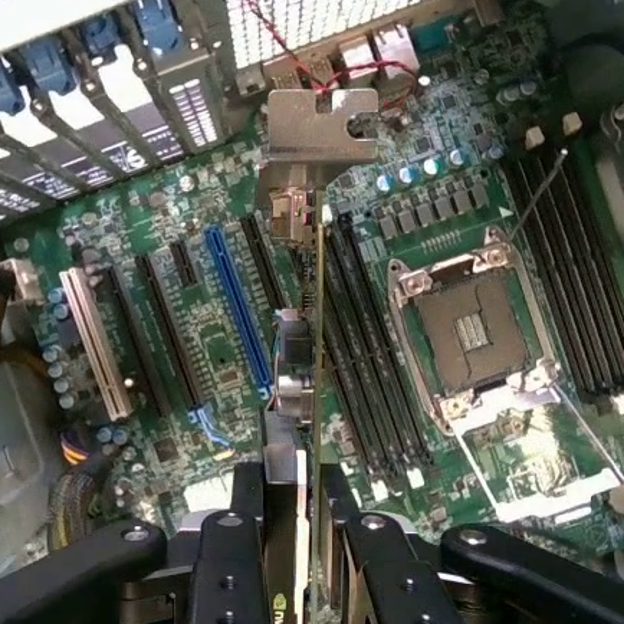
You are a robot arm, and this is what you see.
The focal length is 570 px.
Operator: How wide is the processor socket at 478,327 where the fingers would close on it? Round it. Answer in a sentence.
Robot: The physical width of the processor socket at 478,327 comes out to 0.08m.
Operator: What's the z-distance of the processor socket at 478,327 from the camera? Round it. Answer in a sentence.
Robot: In camera coordinates, the processor socket at 478,327 has a depth of 0.31m.
